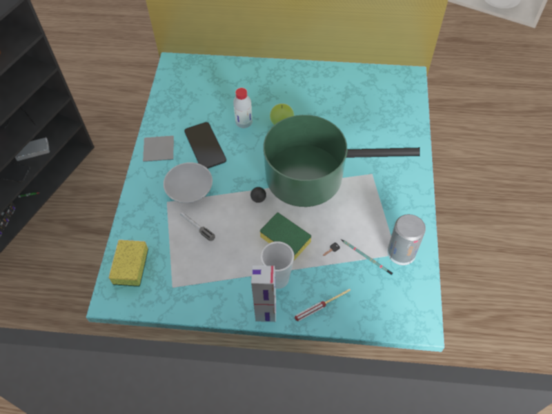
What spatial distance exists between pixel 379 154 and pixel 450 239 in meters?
0.98

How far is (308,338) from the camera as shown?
4.148ft

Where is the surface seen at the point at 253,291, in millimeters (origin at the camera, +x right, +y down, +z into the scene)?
(-44, 165, 1140)

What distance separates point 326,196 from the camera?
4.647 ft

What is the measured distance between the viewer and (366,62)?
5.552 ft

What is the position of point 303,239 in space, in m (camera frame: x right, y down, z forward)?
(0.063, 0.074, 1.344)

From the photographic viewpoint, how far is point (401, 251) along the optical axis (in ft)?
4.22

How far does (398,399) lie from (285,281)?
552 mm

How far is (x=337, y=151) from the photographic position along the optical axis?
147.2cm

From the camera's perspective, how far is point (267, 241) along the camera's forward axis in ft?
4.50

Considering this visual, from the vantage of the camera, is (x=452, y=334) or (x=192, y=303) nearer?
(x=192, y=303)

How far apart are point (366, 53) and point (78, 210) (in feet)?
4.26

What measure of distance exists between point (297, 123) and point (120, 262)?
541 millimetres

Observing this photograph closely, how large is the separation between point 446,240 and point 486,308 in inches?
11.57

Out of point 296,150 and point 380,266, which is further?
point 296,150

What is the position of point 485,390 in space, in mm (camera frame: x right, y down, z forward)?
(250, 219, 697)

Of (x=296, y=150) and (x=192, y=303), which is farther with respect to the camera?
(x=296, y=150)

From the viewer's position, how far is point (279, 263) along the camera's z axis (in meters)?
1.31

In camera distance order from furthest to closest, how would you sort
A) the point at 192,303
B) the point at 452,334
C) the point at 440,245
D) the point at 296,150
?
the point at 440,245 > the point at 452,334 > the point at 296,150 > the point at 192,303

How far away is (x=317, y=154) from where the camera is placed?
1510 mm

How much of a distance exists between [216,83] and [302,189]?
0.49 meters

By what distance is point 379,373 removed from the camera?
690mm

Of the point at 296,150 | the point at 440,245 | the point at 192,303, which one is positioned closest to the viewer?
the point at 192,303
